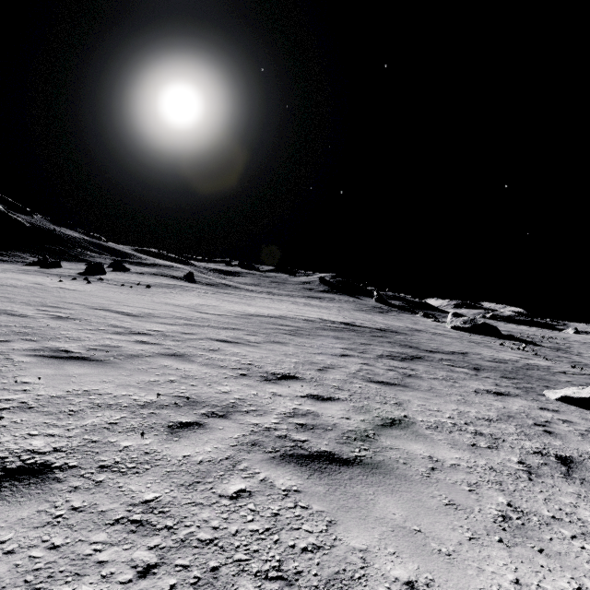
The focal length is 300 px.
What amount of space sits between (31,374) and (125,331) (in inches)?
150

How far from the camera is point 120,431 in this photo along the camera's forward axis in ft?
8.71

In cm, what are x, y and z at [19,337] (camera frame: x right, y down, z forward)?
(-479, 75, 513)

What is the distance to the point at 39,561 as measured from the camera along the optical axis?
4.54ft

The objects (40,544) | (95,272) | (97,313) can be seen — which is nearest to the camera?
(40,544)

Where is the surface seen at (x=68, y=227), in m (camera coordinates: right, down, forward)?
(-52.31, -15.66, 68.19)

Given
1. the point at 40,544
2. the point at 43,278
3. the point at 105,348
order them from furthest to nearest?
the point at 43,278 > the point at 105,348 > the point at 40,544

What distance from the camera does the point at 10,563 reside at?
135 cm

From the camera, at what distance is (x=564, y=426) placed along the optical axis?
5.55m

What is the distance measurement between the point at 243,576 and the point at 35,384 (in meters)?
3.28

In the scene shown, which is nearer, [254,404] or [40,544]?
[40,544]

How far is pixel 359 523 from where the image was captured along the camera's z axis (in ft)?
6.65

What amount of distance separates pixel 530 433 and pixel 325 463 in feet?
13.4

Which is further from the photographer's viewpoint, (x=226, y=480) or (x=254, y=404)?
(x=254, y=404)

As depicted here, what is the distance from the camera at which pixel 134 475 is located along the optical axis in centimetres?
211

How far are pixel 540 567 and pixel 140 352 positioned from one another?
5.84m

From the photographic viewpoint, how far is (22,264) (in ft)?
108

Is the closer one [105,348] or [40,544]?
[40,544]

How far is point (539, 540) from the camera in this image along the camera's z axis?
218 cm

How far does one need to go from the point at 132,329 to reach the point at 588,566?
8.47 meters

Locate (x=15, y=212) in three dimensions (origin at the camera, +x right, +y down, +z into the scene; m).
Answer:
(-53.88, -15.89, 56.81)

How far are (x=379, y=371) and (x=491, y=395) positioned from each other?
8.73ft

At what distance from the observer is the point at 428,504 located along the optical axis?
7.82ft
